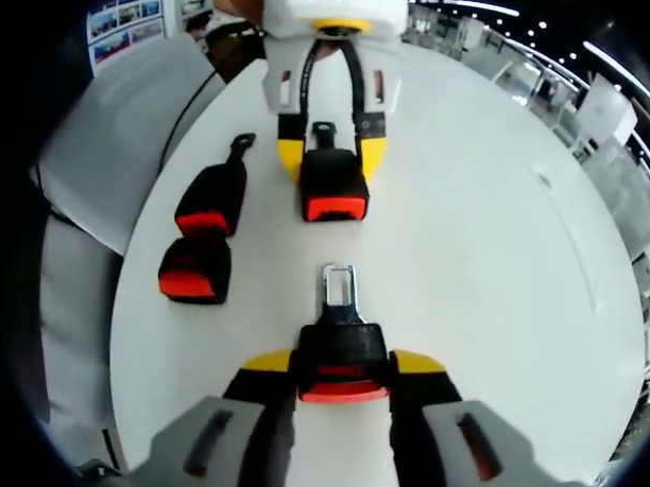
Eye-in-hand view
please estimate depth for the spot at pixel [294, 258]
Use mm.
166
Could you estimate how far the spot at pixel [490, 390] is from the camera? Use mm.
107
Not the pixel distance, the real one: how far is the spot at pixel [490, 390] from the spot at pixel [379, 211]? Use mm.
180
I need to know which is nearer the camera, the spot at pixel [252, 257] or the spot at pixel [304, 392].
spot at pixel [304, 392]
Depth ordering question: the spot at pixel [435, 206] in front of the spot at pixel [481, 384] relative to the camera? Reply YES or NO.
NO
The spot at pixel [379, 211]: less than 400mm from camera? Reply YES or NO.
YES
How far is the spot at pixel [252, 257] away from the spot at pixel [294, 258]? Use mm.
33
